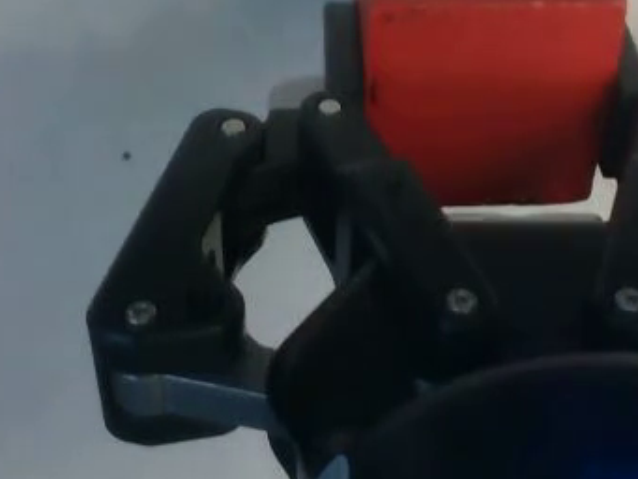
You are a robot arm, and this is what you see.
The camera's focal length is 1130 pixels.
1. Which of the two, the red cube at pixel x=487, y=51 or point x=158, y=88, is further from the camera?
Point x=158, y=88.
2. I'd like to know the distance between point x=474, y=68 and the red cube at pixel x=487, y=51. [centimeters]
0.4cm.
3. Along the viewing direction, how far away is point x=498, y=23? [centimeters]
18.5cm.
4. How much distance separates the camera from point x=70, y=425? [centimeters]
43.1cm.
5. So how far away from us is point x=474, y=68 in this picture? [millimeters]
191mm.
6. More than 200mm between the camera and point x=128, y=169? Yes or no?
Yes.
